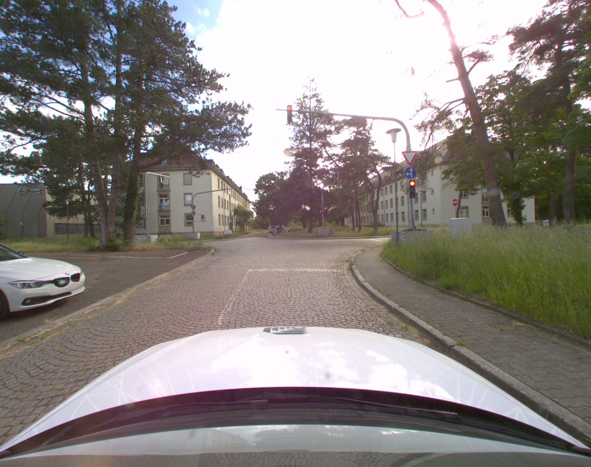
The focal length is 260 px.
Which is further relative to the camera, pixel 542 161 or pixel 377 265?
pixel 542 161

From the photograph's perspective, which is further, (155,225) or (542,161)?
(155,225)

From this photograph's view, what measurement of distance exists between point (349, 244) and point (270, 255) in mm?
9937

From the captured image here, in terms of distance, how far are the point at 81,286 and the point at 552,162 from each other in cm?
2946

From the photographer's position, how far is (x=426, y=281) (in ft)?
21.2

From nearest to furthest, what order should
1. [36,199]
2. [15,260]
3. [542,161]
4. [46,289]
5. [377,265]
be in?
[46,289] < [15,260] < [377,265] < [542,161] < [36,199]

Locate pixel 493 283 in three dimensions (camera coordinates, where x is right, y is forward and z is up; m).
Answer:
(3.53, 4.99, -0.88)

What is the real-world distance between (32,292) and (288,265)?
728 cm

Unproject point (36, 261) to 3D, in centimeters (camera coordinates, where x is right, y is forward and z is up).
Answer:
(-546, 530, -58)

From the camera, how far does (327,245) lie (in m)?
20.4

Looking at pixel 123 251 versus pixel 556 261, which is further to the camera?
pixel 123 251

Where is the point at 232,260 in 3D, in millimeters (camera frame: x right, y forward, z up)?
(-2968, 12254, -1256)

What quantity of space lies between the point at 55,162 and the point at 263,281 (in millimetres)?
12092

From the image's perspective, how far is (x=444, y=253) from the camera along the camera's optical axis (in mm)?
7251

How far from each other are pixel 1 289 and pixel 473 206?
187ft

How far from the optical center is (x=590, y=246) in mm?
4531

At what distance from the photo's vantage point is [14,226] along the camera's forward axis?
42599 millimetres

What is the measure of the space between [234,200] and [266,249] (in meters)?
53.6

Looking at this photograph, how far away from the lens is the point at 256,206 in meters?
53.5

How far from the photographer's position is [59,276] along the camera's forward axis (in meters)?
5.09

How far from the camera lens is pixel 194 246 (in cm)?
1761

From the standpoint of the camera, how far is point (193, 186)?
4452 cm

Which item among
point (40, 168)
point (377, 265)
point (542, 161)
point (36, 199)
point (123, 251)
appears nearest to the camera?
point (377, 265)
